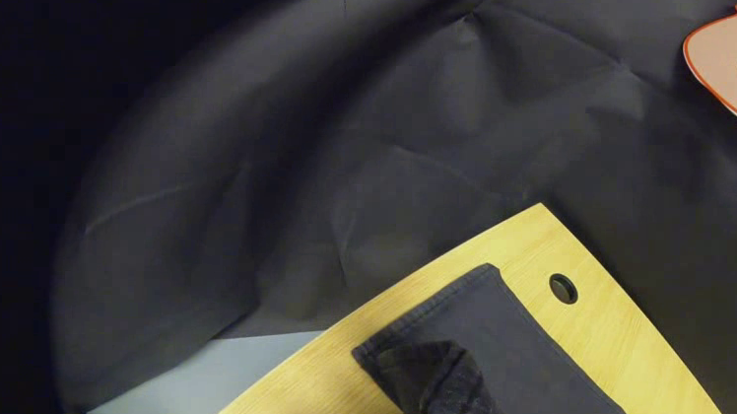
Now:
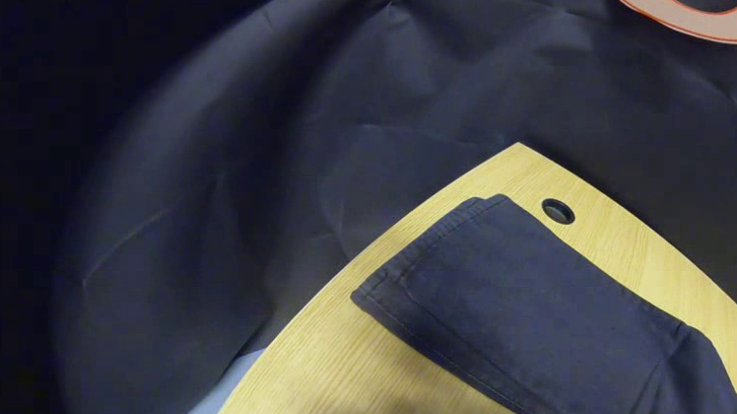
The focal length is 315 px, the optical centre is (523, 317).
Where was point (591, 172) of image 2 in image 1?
[603, 248]
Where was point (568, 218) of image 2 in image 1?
[570, 297]
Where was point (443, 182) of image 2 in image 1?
[460, 234]
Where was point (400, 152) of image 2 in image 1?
[423, 185]
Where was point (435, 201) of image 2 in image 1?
[448, 258]
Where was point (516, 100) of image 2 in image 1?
[554, 161]
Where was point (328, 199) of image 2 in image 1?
[338, 214]
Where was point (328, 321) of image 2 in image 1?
[327, 367]
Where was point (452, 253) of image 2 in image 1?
[455, 322]
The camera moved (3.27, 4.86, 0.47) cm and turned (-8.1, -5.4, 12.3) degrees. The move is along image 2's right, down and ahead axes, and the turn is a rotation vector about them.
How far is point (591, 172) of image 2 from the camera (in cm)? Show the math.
Same point in image 1: (603, 248)
Lens distortion: too large to triangulate
Estimated depth ≈ 49.9 cm
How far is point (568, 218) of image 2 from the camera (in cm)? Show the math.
Same point in image 1: (570, 297)
Lens distortion: too large to triangulate
Estimated depth ≈ 44.4 cm
